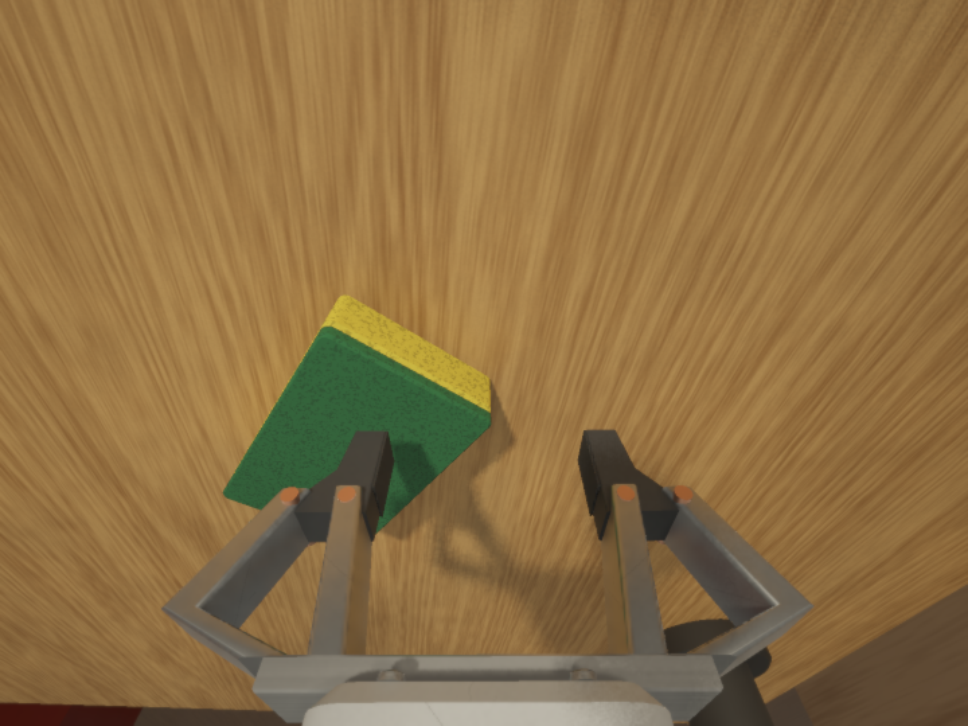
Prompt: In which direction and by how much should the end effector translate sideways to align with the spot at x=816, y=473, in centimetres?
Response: I'd say 16.7 cm right.

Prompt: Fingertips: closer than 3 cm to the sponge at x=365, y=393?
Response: No.

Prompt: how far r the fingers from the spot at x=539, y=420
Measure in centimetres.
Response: approx 5.7 cm

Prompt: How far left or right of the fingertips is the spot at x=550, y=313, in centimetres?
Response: Close to 2.4 cm right.

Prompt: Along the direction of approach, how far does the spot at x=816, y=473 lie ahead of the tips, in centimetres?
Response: Roughly 4.1 cm ahead of the tips.

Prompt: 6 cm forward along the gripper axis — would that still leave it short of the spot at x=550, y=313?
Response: No.

